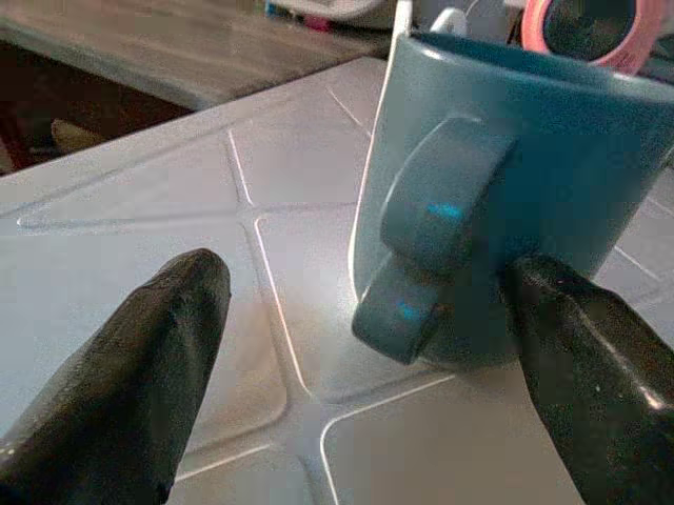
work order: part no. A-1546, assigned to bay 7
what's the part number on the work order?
A-1546
the thick loop handle seen at [427, 236] or the spot at pixel [296, 356] nearer to camera
The thick loop handle seen at [427, 236].
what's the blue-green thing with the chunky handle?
a mug
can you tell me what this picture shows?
a close-up from a gripper with two dark fingers reaching toward a teal mug on a silvery panelled surface, with some clutter behind it.
How far away from the viewer does the spot at pixel [122, 29] sit?
462 mm.
Which is further off, the spot at pixel [310, 189] or the spot at pixel [167, 65]?
The spot at pixel [167, 65].
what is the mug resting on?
the mug is on a shiny grey surface with raised or grooved panels.
